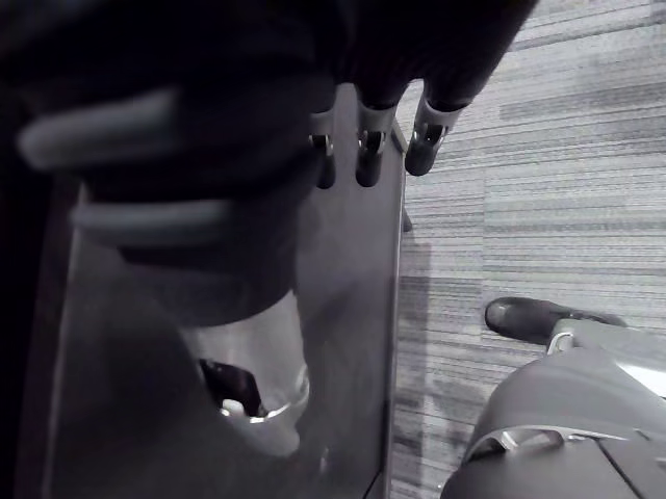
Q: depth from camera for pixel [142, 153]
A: approx. 1.6 inches
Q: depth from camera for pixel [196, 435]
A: approx. 3.2 inches
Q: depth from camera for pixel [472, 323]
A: approx. 22.1 inches
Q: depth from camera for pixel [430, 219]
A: approx. 25.2 inches
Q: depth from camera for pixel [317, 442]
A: approx. 7.3 inches
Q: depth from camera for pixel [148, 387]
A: approx. 2.7 inches
